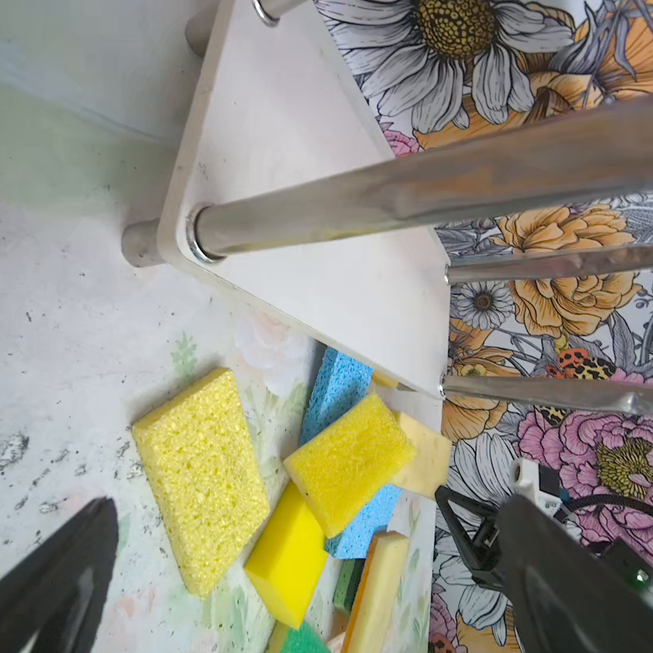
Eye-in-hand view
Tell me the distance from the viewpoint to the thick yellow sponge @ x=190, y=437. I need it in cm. approximately 25.4 cm
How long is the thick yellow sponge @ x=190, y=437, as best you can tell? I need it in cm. approximately 12.3 cm
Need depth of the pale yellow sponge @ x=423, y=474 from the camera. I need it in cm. approximately 47.1 cm
